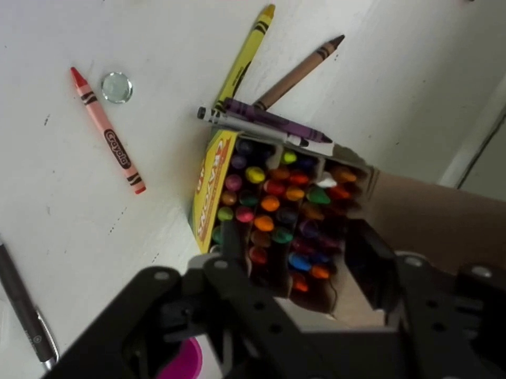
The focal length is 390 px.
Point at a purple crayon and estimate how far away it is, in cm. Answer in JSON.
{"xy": [254, 115], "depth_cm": 26.6}
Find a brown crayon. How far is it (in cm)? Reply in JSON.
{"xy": [318, 57], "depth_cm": 27.4}
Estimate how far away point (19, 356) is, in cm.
28.1
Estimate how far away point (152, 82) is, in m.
0.259
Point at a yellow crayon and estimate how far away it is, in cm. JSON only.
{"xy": [261, 25], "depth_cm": 26.1}
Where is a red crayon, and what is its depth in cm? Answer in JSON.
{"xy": [88, 98], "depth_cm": 24.9}
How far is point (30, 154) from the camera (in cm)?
25.4
